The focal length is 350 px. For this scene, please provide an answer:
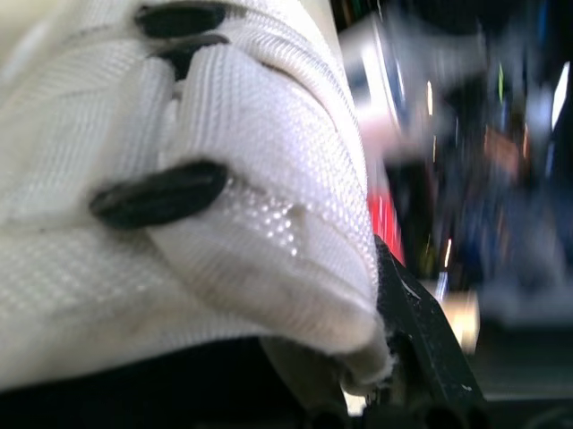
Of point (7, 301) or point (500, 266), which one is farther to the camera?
point (500, 266)

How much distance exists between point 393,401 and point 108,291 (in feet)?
0.168

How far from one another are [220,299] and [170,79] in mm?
37

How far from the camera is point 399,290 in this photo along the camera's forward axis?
0.223 feet

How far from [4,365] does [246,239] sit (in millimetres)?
39

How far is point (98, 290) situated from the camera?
5.0cm

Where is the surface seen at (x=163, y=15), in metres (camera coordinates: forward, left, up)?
(0.060, 0.022, 0.036)

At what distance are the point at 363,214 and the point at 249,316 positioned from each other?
2.7cm

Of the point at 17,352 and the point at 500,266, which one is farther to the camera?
the point at 500,266

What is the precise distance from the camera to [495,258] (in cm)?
82.9

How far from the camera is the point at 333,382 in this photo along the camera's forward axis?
0.060 meters

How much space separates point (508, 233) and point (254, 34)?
36.78 inches

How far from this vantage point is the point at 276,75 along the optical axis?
61 mm

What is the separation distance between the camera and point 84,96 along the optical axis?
0.058 metres

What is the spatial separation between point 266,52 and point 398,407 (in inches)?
2.53

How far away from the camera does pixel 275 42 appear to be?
6.4 cm

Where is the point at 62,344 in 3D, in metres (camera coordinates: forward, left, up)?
(0.049, 0.032, -0.018)

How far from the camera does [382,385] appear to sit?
61mm

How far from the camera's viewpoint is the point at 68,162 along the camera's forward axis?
0.182ft

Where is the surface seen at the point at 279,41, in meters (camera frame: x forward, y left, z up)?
(0.065, 0.001, 0.034)
